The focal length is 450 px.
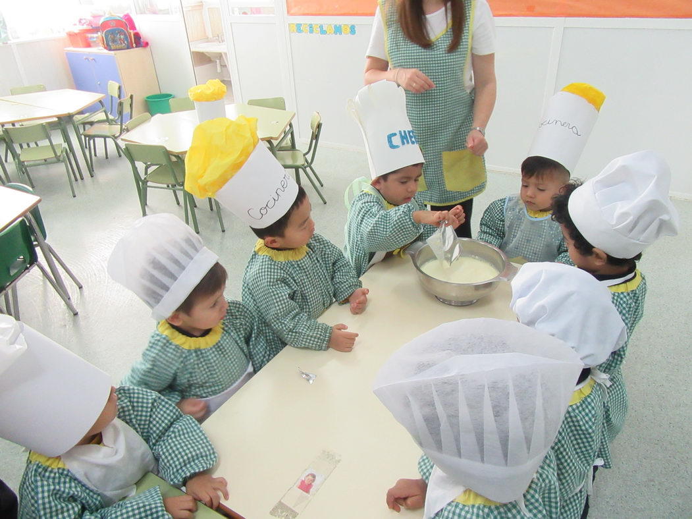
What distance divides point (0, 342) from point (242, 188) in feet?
1.76

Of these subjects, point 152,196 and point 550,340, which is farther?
point 152,196

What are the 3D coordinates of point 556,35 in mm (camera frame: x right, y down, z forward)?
(1334, -1416, 2881)

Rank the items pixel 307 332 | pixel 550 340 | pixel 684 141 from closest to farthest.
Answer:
1. pixel 550 340
2. pixel 307 332
3. pixel 684 141

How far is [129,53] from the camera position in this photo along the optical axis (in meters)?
5.03

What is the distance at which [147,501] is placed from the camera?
787 mm

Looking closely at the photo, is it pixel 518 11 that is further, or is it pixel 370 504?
pixel 518 11

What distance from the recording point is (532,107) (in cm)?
315

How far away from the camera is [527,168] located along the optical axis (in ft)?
4.75

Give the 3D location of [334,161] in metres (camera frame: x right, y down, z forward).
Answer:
(-0.10, -0.85, 3.96)

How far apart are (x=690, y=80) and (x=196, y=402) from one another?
3.21 m

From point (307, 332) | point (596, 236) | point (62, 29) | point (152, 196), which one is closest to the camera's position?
point (596, 236)

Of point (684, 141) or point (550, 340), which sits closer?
point (550, 340)

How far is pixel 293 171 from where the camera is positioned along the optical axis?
12.1 ft

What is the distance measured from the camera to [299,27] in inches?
149

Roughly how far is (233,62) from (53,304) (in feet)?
9.48

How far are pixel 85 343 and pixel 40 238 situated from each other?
0.58 metres

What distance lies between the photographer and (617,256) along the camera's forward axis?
930mm

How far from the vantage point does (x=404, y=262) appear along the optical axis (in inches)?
56.0

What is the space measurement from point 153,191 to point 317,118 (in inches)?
60.6

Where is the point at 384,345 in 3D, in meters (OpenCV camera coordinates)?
(0.09, 0.20, 1.08)

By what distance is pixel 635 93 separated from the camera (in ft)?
9.30

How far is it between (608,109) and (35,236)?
11.2ft
